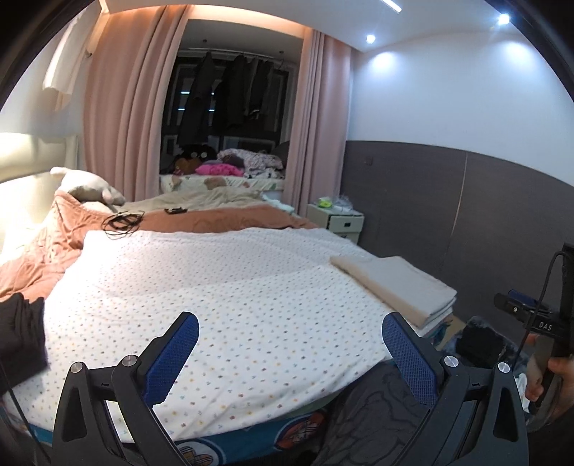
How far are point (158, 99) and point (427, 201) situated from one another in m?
2.284

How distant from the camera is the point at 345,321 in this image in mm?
537

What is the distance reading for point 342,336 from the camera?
48.5cm

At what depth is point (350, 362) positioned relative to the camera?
0.408m

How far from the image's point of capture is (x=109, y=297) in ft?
1.601

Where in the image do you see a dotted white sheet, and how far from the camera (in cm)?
(222, 287), 63.5 cm

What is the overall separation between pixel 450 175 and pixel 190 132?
230.8cm

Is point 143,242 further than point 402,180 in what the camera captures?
No

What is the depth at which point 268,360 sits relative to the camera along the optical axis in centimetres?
40.0

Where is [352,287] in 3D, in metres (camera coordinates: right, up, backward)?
(0.209, -0.123, -0.689)

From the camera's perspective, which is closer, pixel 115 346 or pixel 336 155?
pixel 115 346

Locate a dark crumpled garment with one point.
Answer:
[20, 332]

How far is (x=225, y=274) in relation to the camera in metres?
0.715

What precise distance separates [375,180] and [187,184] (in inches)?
67.54

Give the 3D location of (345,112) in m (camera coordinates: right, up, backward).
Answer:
(0.625, 1.473, -1.987)

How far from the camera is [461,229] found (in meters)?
1.207

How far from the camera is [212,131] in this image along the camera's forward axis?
7.734 feet

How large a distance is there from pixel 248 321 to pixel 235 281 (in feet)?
0.653

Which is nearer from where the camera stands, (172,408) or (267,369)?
(172,408)
